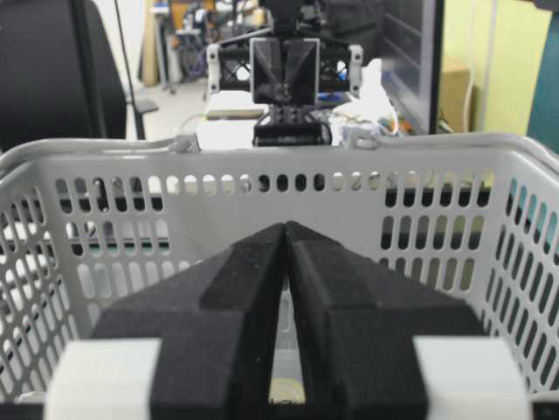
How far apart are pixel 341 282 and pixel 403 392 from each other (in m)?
0.032

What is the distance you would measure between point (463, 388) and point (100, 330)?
0.050 meters

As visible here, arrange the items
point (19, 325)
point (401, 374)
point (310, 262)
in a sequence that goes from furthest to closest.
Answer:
1. point (19, 325)
2. point (310, 262)
3. point (401, 374)

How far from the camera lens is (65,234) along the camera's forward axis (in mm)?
456

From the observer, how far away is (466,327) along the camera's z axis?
81 mm

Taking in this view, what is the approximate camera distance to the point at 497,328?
0.448m

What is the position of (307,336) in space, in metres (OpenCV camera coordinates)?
(0.006, 0.025, 0.118)

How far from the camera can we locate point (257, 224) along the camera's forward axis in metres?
0.449

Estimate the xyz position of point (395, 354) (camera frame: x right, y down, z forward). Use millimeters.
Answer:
(16, 19, 78)

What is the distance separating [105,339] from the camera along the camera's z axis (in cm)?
8.0

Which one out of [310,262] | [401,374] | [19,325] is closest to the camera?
[401,374]

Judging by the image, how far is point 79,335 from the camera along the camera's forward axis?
0.491 metres

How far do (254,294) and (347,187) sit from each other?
13.48 inches

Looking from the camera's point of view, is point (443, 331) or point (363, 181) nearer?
point (443, 331)

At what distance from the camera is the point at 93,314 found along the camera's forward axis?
0.500 metres

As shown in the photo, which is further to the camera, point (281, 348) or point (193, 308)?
point (281, 348)

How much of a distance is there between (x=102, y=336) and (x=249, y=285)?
28 millimetres

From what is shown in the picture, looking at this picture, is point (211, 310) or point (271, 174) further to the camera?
point (271, 174)

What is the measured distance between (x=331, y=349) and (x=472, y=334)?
0.020 metres

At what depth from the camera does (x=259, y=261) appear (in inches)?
4.54

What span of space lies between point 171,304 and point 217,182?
346 mm

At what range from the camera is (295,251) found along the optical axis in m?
0.125

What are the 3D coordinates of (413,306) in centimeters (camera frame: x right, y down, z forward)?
(2.1, 1.3, 8.6)
